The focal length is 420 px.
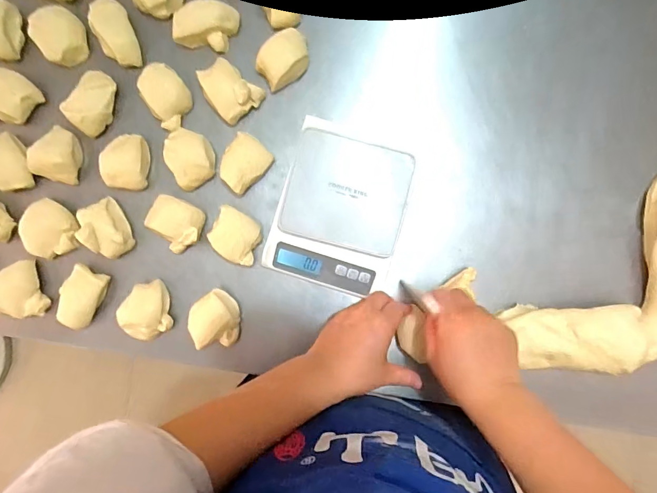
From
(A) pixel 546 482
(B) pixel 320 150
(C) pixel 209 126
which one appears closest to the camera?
(A) pixel 546 482

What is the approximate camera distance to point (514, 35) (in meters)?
0.517

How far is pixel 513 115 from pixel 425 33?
0.150 meters

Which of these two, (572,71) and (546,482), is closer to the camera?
(546,482)

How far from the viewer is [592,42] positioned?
517 millimetres

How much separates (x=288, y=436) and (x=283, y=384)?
44 millimetres

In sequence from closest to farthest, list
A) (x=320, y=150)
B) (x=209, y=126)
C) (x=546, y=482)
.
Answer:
(x=546, y=482)
(x=320, y=150)
(x=209, y=126)

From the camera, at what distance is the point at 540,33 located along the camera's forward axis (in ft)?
1.690

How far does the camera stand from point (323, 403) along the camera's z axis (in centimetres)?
39.1

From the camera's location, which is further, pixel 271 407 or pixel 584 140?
pixel 584 140

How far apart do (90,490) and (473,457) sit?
0.330m

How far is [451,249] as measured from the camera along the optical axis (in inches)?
20.36

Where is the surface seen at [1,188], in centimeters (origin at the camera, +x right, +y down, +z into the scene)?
(-38.9, -6.9, 49.9)

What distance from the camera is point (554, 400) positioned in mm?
544

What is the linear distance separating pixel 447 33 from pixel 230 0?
0.270m

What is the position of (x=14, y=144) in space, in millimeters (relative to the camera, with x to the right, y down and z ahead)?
(-374, -121, 499)

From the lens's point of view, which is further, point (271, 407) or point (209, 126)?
point (209, 126)

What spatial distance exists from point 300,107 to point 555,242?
0.356m

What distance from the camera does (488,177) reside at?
518 millimetres

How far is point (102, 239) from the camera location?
1.595ft

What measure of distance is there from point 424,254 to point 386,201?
88mm

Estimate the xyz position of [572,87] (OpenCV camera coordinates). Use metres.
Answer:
(0.302, -0.197, 0.519)

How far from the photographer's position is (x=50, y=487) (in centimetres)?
22.6
